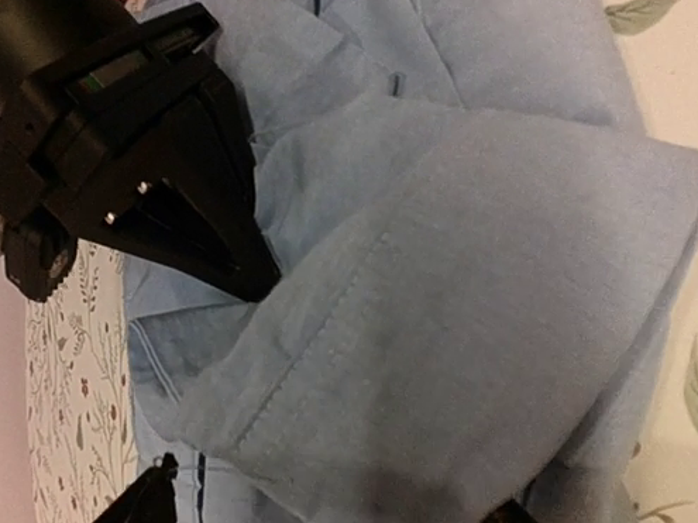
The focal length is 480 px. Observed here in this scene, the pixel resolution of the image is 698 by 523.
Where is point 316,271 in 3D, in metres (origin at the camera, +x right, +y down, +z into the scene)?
(-0.009, 0.003, 0.132)

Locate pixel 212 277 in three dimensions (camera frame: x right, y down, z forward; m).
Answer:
(-0.047, 0.005, 0.162)

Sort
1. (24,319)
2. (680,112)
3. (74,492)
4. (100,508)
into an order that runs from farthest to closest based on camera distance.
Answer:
1. (24,319)
2. (74,492)
3. (100,508)
4. (680,112)

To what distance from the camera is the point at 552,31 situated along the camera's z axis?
11.2cm

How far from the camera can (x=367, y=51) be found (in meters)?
0.15

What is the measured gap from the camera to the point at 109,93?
10.3cm

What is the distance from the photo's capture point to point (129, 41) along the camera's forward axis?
11.6 centimetres

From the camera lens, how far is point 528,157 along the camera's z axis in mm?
107

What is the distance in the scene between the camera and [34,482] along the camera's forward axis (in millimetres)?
443

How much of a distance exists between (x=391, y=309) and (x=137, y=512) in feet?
0.24

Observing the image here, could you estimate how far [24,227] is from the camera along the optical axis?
0.17m

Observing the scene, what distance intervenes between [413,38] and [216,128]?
6.8 cm

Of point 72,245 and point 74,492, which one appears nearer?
point 72,245

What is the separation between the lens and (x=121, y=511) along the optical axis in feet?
0.23

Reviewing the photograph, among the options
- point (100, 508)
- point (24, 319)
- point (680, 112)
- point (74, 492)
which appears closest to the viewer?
point (680, 112)

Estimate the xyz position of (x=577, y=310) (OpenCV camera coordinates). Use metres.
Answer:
(0.048, 0.011, 0.094)

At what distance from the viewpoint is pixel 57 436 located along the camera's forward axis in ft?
1.22

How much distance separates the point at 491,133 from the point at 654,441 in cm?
8.8

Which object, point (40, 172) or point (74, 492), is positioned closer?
point (40, 172)

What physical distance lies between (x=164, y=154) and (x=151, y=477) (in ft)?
0.28

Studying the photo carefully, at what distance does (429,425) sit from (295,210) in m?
0.08

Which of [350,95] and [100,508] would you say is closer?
[350,95]

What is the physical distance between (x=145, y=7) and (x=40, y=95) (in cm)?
24.3
